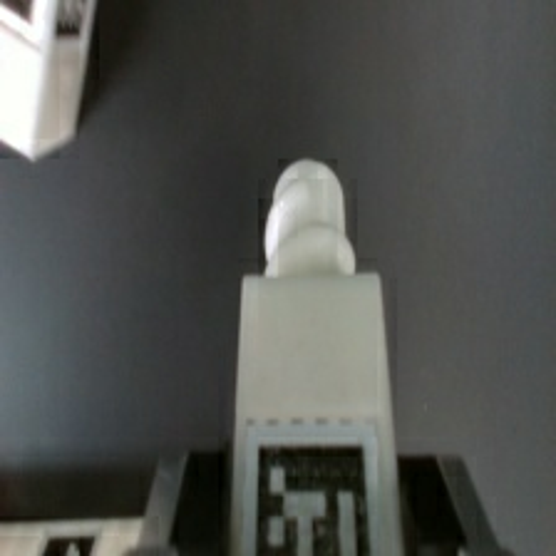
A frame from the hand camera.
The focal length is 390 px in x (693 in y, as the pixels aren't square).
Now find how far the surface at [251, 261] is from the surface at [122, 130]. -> 5.7cm
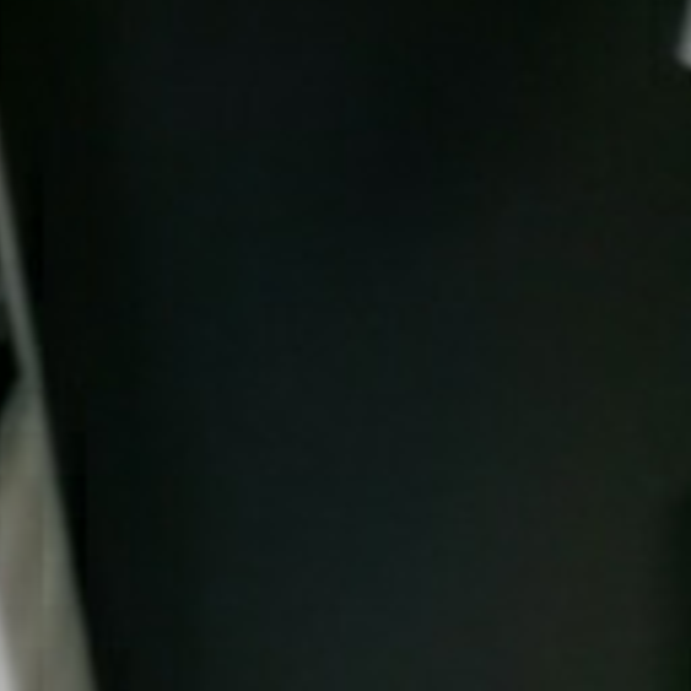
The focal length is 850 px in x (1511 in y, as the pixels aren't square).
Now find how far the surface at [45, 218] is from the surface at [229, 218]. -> 2.8cm
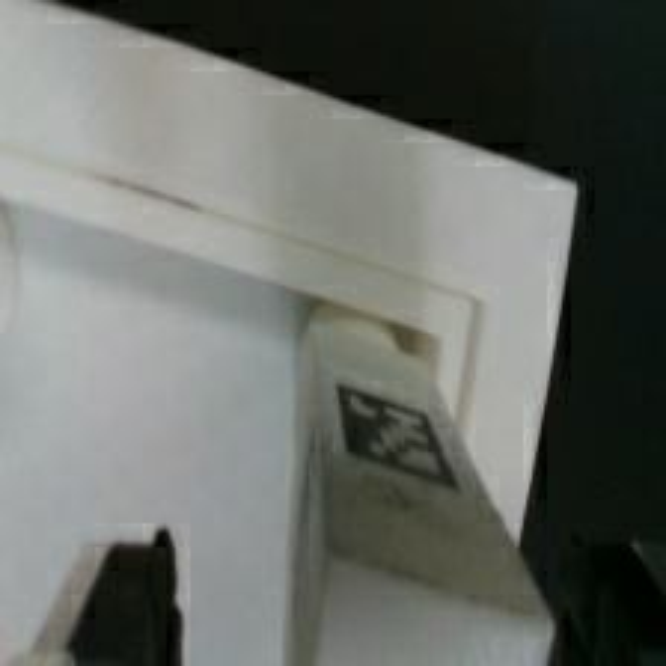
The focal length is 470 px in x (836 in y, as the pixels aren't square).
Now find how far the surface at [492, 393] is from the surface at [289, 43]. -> 7.8cm
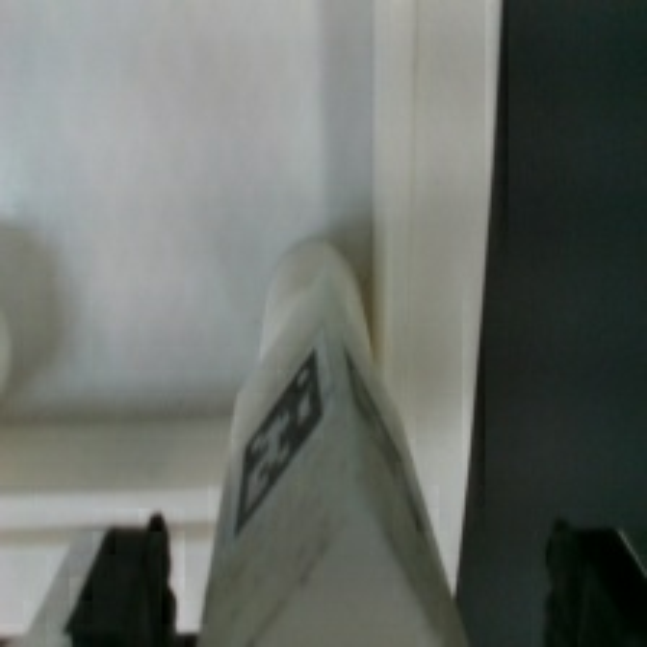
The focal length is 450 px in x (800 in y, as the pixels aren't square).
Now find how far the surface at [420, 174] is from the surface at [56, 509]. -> 11.7cm
